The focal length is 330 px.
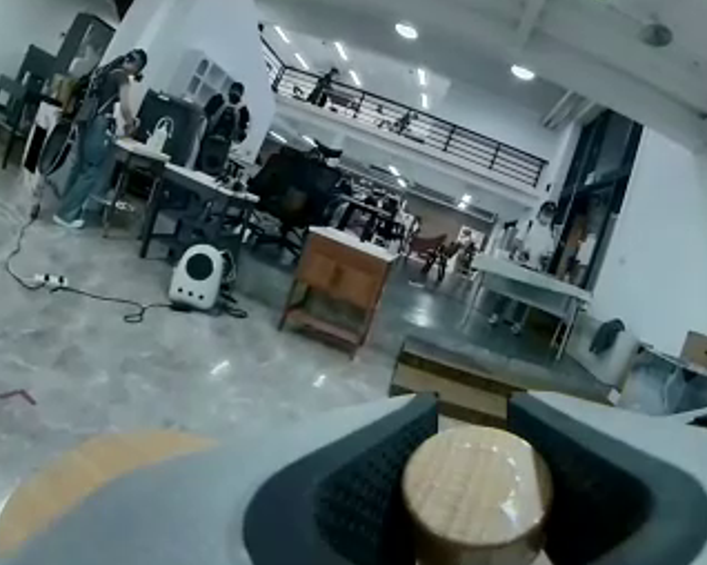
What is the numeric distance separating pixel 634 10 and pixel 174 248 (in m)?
3.959

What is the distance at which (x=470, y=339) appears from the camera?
271.1cm

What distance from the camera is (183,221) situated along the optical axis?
9.263ft

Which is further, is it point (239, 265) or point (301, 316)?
point (239, 265)

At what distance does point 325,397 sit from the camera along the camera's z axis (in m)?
1.863

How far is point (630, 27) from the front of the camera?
51.29 inches

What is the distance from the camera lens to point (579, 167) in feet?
14.416

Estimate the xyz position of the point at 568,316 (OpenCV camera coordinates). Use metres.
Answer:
(2.181, 0.436, 3.021)

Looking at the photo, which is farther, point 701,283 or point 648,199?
point 648,199

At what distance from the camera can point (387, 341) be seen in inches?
105.17

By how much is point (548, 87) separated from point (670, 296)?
355.2 centimetres

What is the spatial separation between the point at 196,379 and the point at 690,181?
12.580ft

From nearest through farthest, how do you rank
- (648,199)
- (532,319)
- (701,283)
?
(701,283), (648,199), (532,319)

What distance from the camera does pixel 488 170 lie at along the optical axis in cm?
479.1

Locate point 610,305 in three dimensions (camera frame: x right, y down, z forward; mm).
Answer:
(2616, 344, 2825)

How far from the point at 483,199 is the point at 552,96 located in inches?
79.01

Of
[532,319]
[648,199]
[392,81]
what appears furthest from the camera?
[392,81]

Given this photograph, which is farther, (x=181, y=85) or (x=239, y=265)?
(x=181, y=85)

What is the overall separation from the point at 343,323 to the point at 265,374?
0.883 metres

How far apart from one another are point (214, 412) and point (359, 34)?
196.58 inches

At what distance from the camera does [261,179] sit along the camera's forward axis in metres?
3.389

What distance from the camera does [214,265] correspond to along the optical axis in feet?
7.609

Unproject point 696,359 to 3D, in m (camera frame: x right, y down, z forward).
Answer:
(2.141, 0.629, 1.439)
